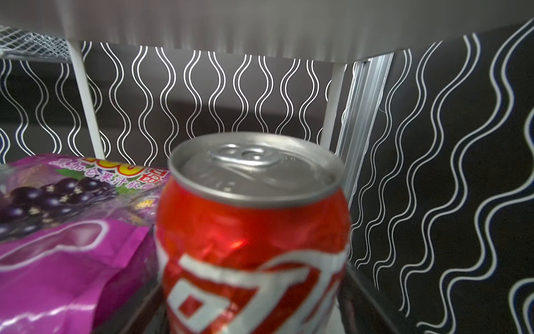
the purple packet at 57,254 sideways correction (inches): left: 3.3
